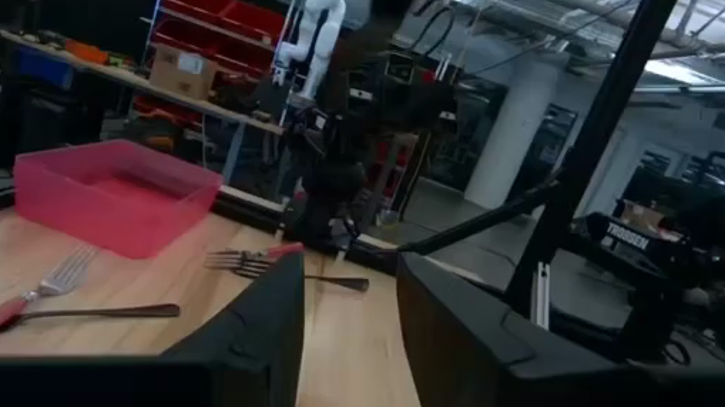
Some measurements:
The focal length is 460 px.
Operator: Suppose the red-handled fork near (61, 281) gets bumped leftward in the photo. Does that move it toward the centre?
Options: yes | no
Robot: no
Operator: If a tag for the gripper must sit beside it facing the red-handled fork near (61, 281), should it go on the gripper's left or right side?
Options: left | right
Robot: left
